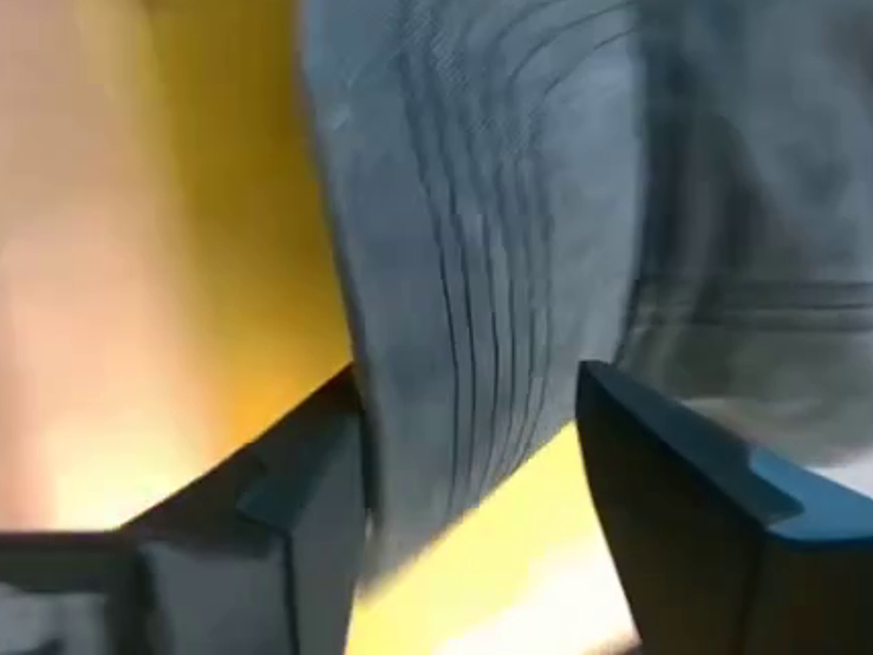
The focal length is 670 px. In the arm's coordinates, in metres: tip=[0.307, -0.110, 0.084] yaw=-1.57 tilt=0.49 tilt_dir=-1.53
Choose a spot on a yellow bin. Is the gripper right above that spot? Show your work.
Yellow bin: pixel (217, 166)
Going straight down, the gripper lands at: (299, 248)
Error right in the image ≈ -0.021 m
Error up in the image ≈ 0.026 m
Image right, in the arm's axes = (cos(yaw), sin(yaw)) = (cos(-1.57), sin(-1.57)) = (0.001, -1.000)
Image up, in the arm's axes = (-sin(yaw), cos(yaw)) = (1.000, 0.001)
Move = error right * image right + error up * image up = -0.021 * (0.001, -1.000) + 0.026 * (1.000, 0.001) = (0.026, 0.021) m
Target = tip + move = (0.307, -0.110) + (0.026, 0.021) = (0.333, -0.089) m
Length of the move = sqrt(0.026^2 + 0.021^2) = 0.033 m
Lined up (within 0.02 m)? 0.033 >= 0.02, so no
